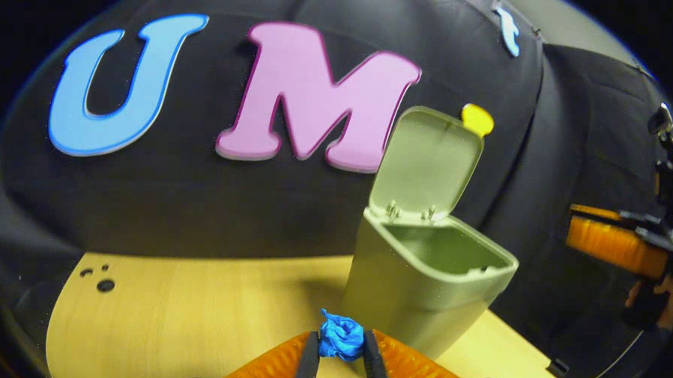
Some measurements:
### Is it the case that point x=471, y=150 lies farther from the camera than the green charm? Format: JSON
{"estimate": null}

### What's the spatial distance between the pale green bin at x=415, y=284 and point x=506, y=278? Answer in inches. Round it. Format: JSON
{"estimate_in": 6}

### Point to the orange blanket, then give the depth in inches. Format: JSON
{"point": null, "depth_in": null}

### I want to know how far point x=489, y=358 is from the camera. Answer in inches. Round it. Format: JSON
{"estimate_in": 13}

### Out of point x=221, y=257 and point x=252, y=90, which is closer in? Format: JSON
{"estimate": "point x=252, y=90"}

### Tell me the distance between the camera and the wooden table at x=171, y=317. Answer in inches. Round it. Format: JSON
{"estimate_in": 12}

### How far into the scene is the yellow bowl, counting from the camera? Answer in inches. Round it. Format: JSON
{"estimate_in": null}

